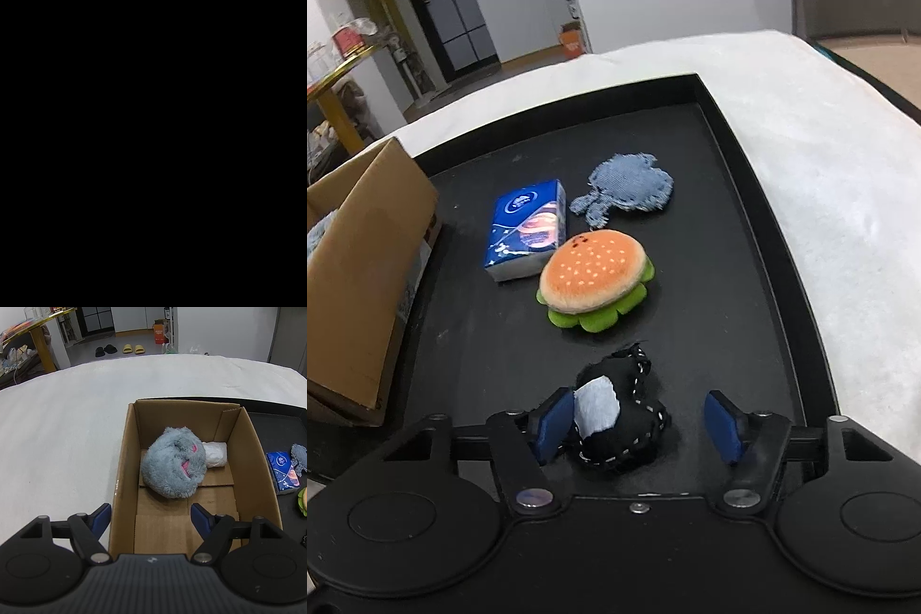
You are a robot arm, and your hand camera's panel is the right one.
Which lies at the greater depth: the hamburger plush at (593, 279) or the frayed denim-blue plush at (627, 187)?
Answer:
frayed denim-blue plush
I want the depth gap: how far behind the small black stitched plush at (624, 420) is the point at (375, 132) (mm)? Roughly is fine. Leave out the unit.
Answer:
1202
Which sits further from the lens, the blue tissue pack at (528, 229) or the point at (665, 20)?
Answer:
point at (665, 20)
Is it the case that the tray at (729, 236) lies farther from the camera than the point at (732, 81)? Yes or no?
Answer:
no
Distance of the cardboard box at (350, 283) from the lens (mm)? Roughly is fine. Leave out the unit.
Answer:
170
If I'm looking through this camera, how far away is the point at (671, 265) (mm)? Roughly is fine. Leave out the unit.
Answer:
205
